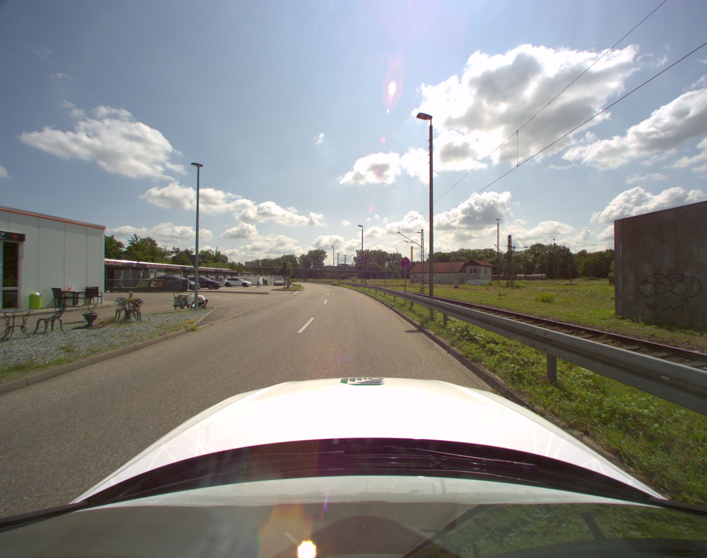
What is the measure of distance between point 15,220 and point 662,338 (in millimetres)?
24202

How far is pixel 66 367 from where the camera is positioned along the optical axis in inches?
187

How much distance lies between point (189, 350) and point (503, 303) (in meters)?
17.5

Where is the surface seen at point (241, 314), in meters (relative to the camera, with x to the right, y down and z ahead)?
(-5.48, 1.70, 12.41)

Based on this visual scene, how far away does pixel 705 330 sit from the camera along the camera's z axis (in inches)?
316

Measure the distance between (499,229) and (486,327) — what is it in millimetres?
50234

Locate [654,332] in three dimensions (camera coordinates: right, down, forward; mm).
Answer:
(8847, 1630, 7917)

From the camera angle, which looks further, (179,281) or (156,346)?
(179,281)

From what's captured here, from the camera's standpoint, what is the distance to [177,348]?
634 centimetres

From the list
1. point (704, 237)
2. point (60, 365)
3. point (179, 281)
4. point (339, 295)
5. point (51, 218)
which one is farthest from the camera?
point (179, 281)

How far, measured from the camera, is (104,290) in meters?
15.4

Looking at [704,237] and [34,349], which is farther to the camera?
[704,237]

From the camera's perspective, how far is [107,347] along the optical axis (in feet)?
20.2

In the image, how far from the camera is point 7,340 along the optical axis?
20.2ft

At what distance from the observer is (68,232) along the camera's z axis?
1357 cm

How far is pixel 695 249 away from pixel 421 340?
385 inches

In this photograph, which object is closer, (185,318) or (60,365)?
(60,365)

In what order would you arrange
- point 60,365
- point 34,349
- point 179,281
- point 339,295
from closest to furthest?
point 60,365
point 34,349
point 339,295
point 179,281

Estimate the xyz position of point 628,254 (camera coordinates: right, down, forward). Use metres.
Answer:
(10.72, -0.89, 10.52)

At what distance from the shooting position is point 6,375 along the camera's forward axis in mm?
4296

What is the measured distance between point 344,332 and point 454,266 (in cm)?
7306

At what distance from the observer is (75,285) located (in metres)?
13.9

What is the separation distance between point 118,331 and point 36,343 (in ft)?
5.56
